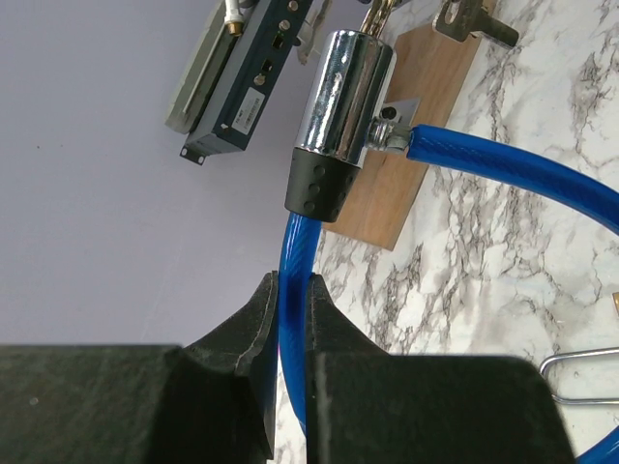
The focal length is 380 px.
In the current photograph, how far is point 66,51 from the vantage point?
58.9 cm

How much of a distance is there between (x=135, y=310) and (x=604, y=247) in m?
0.685

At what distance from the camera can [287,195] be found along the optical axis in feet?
0.426

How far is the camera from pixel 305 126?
0.122 m

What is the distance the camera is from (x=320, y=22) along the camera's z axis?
55.6 cm

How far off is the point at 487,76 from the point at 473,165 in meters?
0.539

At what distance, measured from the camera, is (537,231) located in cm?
42.6

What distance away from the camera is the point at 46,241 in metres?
0.598

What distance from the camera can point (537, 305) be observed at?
39.8 centimetres

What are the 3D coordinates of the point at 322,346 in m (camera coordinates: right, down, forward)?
(0.002, 0.023, 0.079)

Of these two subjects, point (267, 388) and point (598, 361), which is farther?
point (598, 361)

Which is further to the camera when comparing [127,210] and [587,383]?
[127,210]

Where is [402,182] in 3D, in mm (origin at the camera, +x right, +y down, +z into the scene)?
(148, -89, 620)

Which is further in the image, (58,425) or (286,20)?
(286,20)

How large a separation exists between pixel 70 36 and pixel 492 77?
656 mm

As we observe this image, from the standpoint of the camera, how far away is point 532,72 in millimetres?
508

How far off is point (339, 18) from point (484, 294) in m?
0.683
